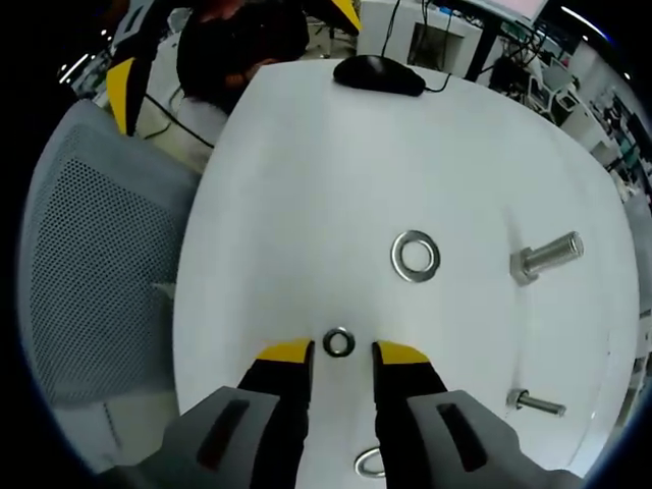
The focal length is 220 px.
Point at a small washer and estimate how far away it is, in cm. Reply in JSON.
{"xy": [338, 343], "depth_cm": 12.1}
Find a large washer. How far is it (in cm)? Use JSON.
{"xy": [417, 256], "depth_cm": 13.6}
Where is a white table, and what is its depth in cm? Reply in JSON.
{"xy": [307, 183], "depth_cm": 15.5}
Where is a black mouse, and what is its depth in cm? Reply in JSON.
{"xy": [379, 74], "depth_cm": 17.9}
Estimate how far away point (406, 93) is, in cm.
19.1
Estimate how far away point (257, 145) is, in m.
0.171
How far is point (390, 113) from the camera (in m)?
0.182
